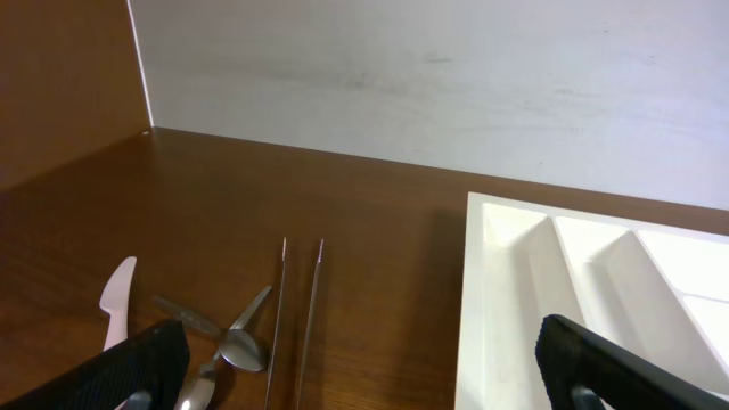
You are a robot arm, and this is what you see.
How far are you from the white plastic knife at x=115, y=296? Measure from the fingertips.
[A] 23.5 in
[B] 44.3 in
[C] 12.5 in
[C]
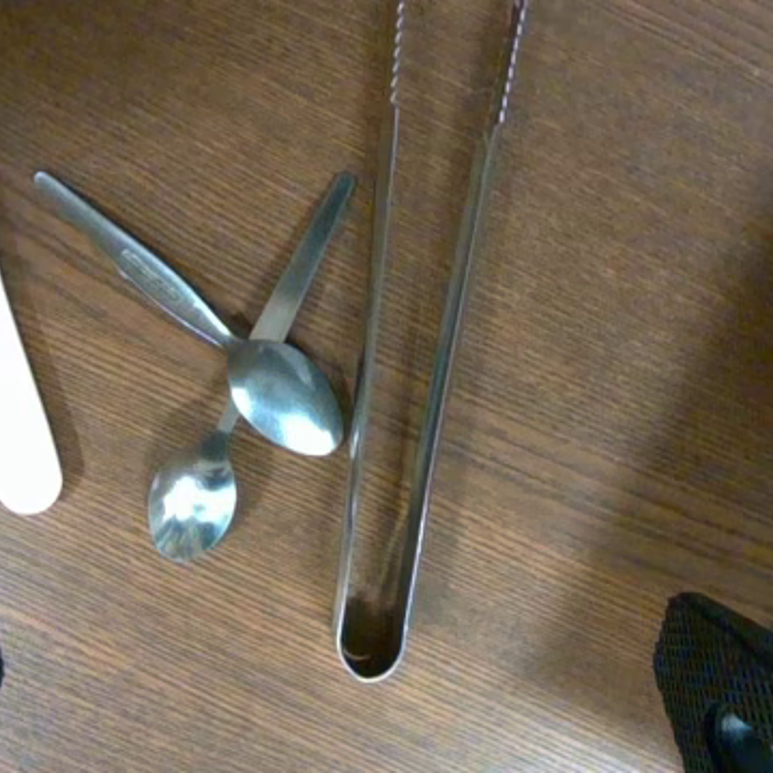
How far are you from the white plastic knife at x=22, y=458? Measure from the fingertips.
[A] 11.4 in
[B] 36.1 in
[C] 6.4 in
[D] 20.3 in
[C]
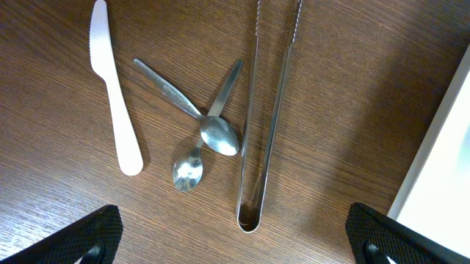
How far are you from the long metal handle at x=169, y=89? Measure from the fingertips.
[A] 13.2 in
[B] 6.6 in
[B]
